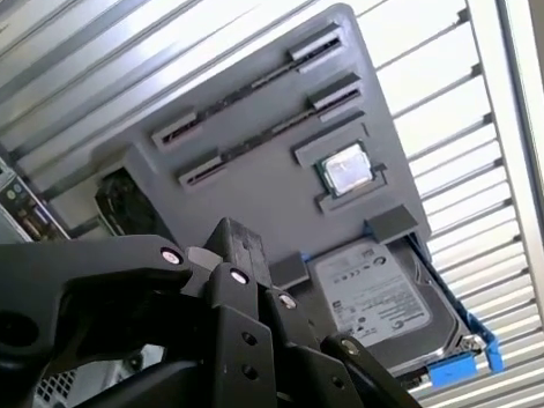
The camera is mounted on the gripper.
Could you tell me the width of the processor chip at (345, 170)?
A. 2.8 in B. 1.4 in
B
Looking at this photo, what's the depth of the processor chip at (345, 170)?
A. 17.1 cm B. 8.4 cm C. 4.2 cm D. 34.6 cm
D
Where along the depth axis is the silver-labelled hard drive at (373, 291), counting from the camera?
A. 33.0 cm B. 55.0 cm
A
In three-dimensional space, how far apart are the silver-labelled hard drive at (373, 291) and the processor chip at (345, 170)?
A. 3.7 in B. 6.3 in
A
